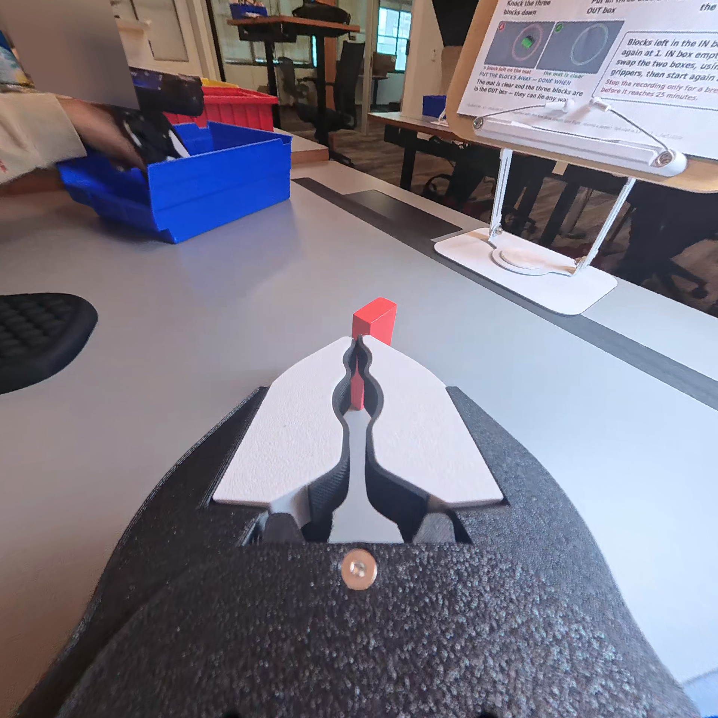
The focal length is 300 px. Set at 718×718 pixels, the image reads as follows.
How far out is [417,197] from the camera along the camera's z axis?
2.156ft

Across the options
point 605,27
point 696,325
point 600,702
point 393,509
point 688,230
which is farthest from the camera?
point 688,230

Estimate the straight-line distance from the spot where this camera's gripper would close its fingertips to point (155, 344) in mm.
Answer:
243

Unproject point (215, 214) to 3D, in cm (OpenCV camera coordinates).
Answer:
(-22.5, -22.5, 47.1)

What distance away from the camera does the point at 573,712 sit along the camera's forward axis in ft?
0.120

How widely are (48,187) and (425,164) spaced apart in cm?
439.2

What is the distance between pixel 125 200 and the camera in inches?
16.05

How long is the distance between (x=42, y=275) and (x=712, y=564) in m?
0.660

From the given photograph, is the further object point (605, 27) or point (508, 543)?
point (605, 27)

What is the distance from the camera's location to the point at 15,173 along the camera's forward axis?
1.228ft

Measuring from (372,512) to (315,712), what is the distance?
165 mm

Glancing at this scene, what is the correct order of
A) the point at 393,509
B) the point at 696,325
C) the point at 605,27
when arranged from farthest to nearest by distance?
the point at 696,325 → the point at 605,27 → the point at 393,509

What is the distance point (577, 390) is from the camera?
0.906 ft

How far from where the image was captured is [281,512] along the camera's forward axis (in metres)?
0.064

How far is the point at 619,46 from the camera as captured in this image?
0.276 metres

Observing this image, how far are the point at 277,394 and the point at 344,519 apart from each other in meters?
0.131

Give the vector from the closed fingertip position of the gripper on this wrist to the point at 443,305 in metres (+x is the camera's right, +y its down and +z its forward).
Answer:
(0.102, -0.056, 0.219)

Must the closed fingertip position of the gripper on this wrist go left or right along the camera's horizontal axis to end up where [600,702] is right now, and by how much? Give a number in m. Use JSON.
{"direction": "right", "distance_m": 0.030}

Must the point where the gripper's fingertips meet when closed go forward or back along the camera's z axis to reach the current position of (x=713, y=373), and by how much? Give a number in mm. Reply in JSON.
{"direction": "forward", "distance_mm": 159}

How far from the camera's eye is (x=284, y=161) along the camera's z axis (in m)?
0.545

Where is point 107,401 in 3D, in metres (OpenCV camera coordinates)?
(-0.201, 0.034, 0.241)

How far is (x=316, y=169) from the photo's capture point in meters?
0.771

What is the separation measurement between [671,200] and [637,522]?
1.810m

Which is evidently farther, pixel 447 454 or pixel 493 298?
pixel 493 298

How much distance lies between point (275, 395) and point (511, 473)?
0.219 ft

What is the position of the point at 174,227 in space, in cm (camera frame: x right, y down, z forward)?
(-26.0, -18.5, 42.4)

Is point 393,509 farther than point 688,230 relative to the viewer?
No
